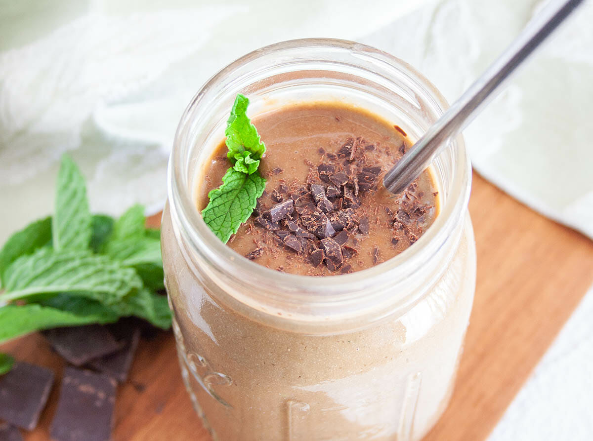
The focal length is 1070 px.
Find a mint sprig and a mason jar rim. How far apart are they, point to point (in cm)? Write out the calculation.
Mint sprig: pixel (237, 176), depth ≈ 29.8 cm
Mason jar rim: pixel (315, 283), depth ≈ 25.9 cm
Offset in the image plane ≈ 3.5 cm
Depth offset = 29.8 − 25.9 = 3.9 cm
Straight-line distance = √(offset in the image plane² + depth offset²) = √(3.5² + 3.9²) = 5.2 cm
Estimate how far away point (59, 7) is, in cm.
43.6
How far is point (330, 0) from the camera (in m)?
0.481
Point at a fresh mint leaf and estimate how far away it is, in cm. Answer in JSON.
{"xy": [70, 209], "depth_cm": 37.9}
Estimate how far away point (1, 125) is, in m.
0.455
